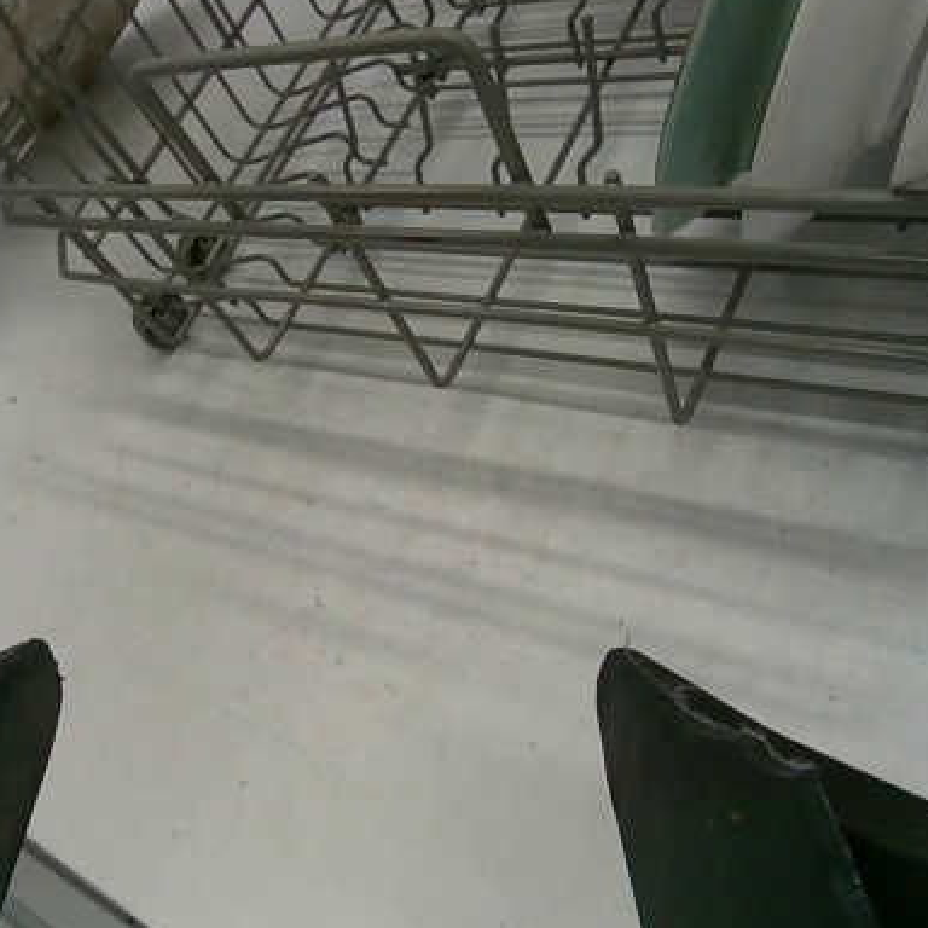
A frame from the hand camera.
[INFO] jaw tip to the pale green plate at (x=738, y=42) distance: 21.9 centimeters
